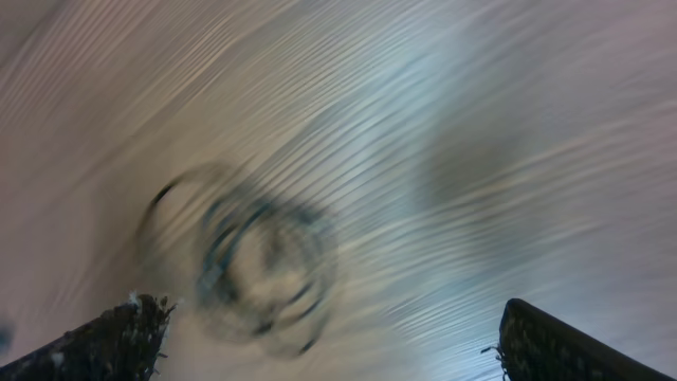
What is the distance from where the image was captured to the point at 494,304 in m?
0.304

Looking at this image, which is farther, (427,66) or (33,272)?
(33,272)

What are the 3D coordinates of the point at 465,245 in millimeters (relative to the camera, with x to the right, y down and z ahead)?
(115, 49, 301)

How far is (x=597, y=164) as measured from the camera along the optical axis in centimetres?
26.3

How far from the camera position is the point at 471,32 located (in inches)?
10.64

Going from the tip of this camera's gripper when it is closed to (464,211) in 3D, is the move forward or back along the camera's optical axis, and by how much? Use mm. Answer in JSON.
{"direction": "forward", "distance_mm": 202}

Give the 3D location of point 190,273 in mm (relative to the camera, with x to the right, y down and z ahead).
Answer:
(-165, 97, 391)

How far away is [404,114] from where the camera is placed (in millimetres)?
296

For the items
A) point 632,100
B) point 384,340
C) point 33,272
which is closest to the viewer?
point 632,100

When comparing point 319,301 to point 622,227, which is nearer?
point 622,227

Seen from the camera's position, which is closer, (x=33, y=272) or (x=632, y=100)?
(x=632, y=100)

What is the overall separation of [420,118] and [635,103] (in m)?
0.154

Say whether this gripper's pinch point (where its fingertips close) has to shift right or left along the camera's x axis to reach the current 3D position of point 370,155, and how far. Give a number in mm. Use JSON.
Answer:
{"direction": "right", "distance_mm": 32}

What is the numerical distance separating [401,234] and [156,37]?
0.315m

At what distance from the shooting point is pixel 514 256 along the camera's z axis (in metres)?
0.292

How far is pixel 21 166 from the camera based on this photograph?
1.429ft

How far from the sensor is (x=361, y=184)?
31.8cm

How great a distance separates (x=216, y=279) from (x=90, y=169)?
0.203 meters

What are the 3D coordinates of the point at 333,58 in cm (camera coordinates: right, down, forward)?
(-0.2, -11.5, 30.3)

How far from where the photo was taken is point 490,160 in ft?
0.930

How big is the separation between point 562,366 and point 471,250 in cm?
24.0

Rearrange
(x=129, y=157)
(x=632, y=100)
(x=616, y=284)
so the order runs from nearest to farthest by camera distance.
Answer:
(x=632, y=100) < (x=616, y=284) < (x=129, y=157)

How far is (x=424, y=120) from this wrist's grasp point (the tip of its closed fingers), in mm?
231

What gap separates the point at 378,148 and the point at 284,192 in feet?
0.337

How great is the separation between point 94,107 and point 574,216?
1.619ft

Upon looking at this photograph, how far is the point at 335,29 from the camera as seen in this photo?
298mm

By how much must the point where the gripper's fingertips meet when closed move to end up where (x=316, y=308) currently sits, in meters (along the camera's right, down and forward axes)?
(-0.019, 0.089, 0.260)
